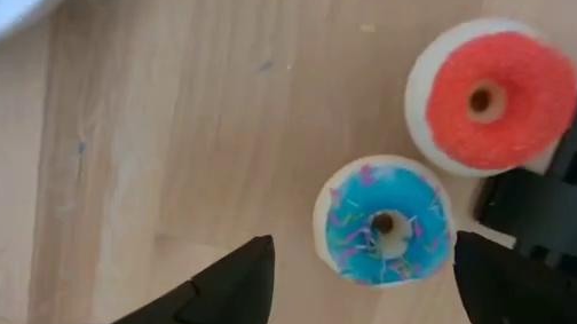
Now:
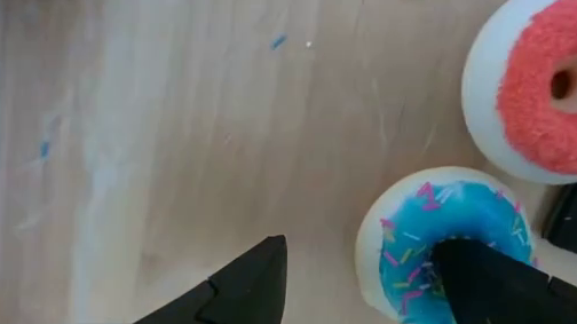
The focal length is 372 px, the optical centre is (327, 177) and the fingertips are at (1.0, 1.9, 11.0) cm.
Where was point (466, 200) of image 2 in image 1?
[396, 180]
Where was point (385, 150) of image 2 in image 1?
[346, 144]
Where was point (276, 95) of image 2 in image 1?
[263, 106]
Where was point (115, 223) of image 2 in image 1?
[135, 209]
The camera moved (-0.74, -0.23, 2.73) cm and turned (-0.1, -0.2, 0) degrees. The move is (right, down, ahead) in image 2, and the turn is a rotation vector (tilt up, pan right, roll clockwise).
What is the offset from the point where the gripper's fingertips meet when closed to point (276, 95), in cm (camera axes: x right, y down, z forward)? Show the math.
Match in image 1: (263, 106)
Lens distortion: small, but the point shifts too little to triangulate reliably
Depth by eye ~ 9.7 cm
Right of the camera = (x - centre x) * depth / focal length = (276 - 327) * 9.7 / 372 = -1.3 cm
Down from the camera = (y - centre y) * depth / focal length = (95 - 177) * 9.7 / 372 = -2.1 cm
From the fingertips = (right, down, depth) - fingertips = (-1.3, -2.1, 9.7) - (1.0, 1.9, 11.0) = (-2.3, -4.0, -1.3) cm
Is that point where the fingertips would close? no
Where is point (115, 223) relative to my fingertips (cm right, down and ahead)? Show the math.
Match in image 1: (135, 209)
Lens distortion: small
With the camera's turn undone = (135, 209) rotated by (0.1, 0.2, 0) degrees = (137, 208)
Parallax in x = 137 - 115 = 22 px
Pixels from centre = 137 - 327 = -190 px
Depth = (focal length * move right - pixels from centre * move ahead) / parallax = (372 * (-0.74) - (-190) * 2.73) / 22 = (-275.28 - (-518.7)) / 22 = 243.42 / 22 = 11.1 cm
Right of the camera = (x - centre x) * depth / focal length = (115 - 327) * 11.1 / 372 = -6.3 cm
Down from the camera = (y - centre y) * depth / focal length = (223 - 177) * 11.1 / 372 = 1.4 cm
From the fingertips = (right, down, depth) - fingertips = (-6.3, 1.4, 11.1) - (1.0, 1.9, 11.0) = (-7.3, -0.5, 0.1) cm
Is that point where the fingertips would close? no
